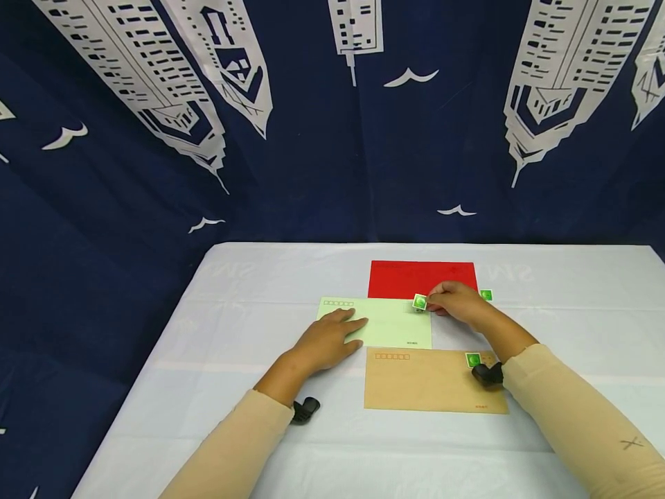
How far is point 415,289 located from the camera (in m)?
0.654

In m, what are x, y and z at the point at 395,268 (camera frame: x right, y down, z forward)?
(0.137, 0.047, 0.703)

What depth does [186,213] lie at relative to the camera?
718 mm

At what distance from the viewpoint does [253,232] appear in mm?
789

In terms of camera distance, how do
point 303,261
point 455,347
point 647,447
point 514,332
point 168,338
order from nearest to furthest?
point 647,447 → point 514,332 → point 455,347 → point 168,338 → point 303,261

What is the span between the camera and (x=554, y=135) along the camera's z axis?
0.484 metres

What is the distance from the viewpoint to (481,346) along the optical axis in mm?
551

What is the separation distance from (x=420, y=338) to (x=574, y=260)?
39.4 centimetres

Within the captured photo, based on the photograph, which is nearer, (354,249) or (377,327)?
(377,327)

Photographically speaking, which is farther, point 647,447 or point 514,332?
point 514,332

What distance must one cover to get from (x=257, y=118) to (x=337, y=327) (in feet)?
1.258

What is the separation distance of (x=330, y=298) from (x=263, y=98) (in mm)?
403

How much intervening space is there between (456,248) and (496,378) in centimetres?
34.8

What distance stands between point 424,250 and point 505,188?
0.742ft

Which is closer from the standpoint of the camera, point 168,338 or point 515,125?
point 515,125

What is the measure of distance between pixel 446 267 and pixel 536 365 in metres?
0.318

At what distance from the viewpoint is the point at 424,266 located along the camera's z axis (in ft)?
2.277

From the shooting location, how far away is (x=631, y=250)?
2.145 feet

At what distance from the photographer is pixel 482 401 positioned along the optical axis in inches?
19.38

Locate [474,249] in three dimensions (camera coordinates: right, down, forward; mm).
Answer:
(324, 1, 724)

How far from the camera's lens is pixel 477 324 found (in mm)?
488

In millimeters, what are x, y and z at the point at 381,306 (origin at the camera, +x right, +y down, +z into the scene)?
(98, 126, 643)

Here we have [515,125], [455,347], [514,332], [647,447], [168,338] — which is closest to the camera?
[647,447]
